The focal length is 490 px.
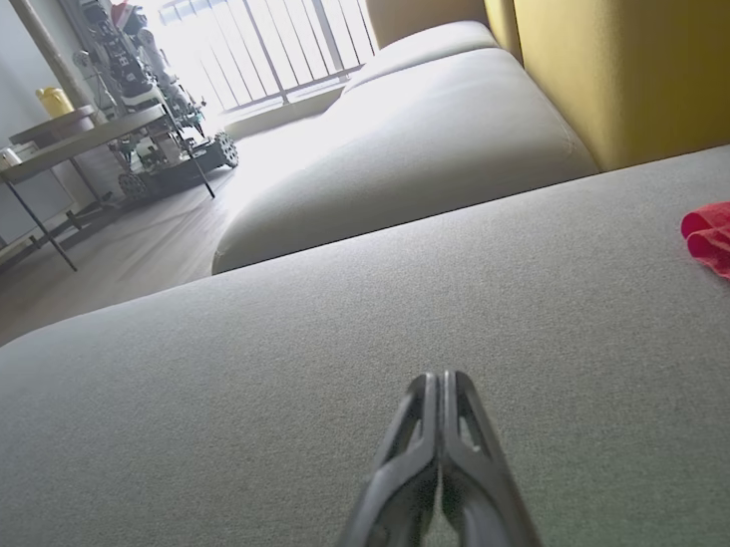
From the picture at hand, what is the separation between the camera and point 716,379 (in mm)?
194

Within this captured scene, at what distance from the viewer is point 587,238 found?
32.5 cm

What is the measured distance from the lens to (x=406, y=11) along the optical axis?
230.2 cm

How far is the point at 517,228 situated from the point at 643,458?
22.5 centimetres

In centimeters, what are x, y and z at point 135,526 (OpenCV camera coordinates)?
(-12.1, 13.4, 26.7)

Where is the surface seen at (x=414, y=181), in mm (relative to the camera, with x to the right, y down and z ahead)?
(67, -120, 655)

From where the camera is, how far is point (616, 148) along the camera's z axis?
52.9 cm

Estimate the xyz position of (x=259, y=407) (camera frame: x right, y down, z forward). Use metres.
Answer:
(-0.063, 0.082, 0.307)

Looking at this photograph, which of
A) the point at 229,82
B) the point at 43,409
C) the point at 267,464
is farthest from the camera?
the point at 229,82

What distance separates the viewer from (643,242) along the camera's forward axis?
11.67 inches

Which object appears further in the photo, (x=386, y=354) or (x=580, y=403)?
(x=386, y=354)

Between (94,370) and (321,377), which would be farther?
(94,370)

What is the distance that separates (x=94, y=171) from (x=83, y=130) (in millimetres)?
241

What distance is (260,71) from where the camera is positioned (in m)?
3.412

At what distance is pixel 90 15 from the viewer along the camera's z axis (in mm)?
2463

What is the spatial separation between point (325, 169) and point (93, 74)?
2.236 metres

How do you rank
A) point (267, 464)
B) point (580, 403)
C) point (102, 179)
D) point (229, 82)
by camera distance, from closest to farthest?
point (580, 403) → point (267, 464) → point (102, 179) → point (229, 82)

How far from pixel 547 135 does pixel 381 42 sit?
6.697 ft

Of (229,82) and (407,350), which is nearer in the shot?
(407,350)

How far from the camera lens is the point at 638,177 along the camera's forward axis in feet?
1.260

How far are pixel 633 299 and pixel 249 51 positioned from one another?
11.598ft

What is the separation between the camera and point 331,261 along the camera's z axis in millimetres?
457

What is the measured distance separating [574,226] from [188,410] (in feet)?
0.968
